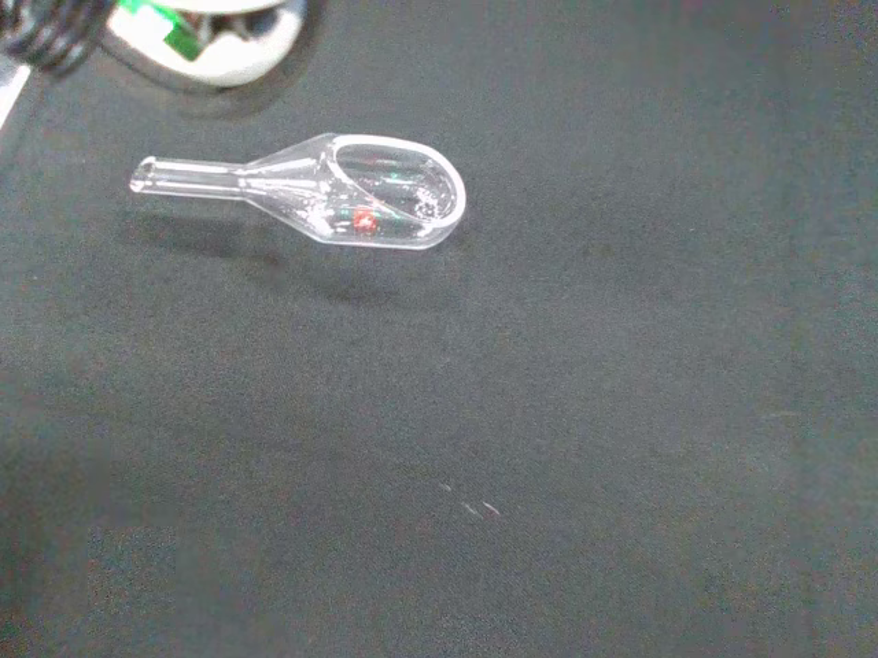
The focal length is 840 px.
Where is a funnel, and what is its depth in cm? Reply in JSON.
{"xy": [358, 191], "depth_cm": 28.2}
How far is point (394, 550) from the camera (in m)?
0.240
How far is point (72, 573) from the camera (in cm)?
22.5
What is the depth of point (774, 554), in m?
0.255
